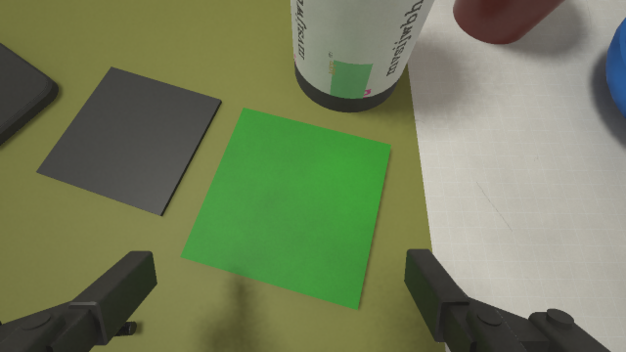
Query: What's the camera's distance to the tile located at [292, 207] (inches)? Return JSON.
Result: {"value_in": 6.1}
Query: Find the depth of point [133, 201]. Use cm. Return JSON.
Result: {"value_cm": 15.8}
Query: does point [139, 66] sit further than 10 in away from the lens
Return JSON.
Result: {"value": false}
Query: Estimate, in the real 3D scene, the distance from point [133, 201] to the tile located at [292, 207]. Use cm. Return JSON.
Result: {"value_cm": 8.7}
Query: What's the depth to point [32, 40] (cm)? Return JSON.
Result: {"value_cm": 19.8}
